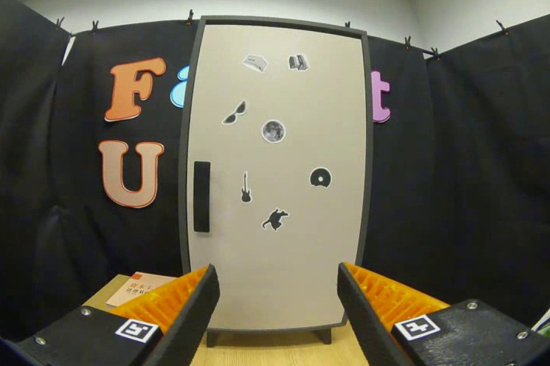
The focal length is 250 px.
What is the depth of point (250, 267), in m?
0.446
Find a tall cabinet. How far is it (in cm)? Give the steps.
Position in the image: (279, 184)
Opposite edges: (178, 177), (370, 185)
Apparent size = sqrt((370 - 178)**2 + (185 - 177)**2) = 192 px
Actual size ~ 35.9 cm
Depth = focal length * actual size / apparent size = 250 * 35.9 / 192 = 46.7 cm
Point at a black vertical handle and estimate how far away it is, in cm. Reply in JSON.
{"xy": [202, 196], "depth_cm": 42.2}
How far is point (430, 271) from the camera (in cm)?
93.4
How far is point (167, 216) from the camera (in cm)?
89.5
